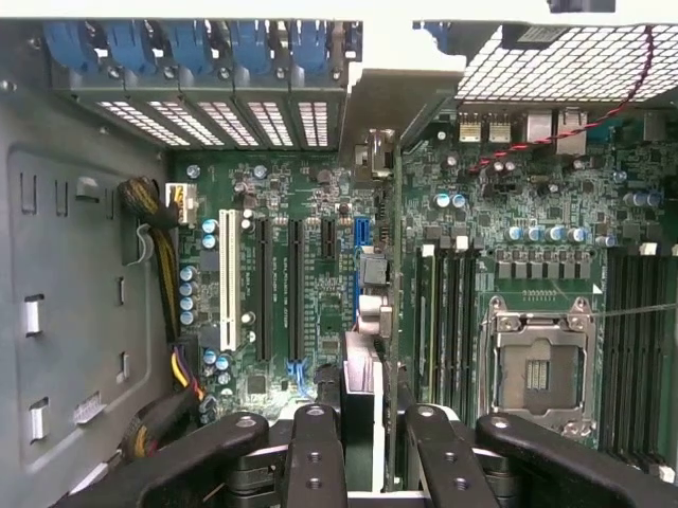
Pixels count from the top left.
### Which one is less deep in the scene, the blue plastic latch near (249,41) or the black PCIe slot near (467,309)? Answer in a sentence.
Of the blue plastic latch near (249,41) and the black PCIe slot near (467,309), the shallower in depth is the blue plastic latch.

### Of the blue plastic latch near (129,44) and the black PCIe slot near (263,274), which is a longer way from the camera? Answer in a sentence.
Between the blue plastic latch near (129,44) and the black PCIe slot near (263,274), the one lying at greater depth is the black PCIe slot.

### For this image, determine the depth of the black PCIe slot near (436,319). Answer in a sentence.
The camera sees the black PCIe slot near (436,319) at a depth of 263mm.

